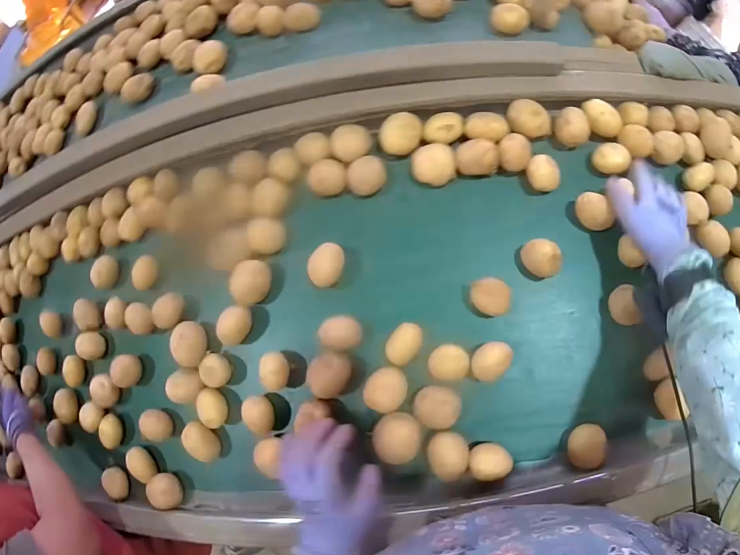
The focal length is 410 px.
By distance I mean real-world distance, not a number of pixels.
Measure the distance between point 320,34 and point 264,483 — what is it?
74.7 centimetres

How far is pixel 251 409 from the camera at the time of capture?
20.30 inches

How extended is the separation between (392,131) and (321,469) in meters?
0.43

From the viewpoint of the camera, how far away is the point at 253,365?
562 mm

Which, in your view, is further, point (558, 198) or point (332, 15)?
point (332, 15)

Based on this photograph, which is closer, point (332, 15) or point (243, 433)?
point (243, 433)

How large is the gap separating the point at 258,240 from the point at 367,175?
0.17 m

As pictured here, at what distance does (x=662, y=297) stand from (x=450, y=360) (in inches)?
10.36

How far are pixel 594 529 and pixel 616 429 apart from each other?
0.978 ft

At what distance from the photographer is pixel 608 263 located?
49.2 cm

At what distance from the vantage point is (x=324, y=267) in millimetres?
523

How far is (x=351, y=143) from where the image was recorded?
21.67 inches

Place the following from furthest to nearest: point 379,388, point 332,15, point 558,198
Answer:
point 332,15 > point 558,198 > point 379,388

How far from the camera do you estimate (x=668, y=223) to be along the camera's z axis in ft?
1.32

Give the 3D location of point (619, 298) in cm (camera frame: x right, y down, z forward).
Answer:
(32.0, 2.5, 46.1)

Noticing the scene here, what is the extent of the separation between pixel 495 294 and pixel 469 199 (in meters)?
0.16

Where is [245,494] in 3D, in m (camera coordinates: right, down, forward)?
(-0.208, 0.319, 0.547)

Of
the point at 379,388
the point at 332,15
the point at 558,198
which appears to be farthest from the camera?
the point at 332,15

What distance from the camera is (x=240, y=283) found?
0.53 meters

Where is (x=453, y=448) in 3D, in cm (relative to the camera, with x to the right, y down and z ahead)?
(9.2, 20.2, 44.9)

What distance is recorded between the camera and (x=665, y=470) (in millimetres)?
387

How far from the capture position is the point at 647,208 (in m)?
0.42
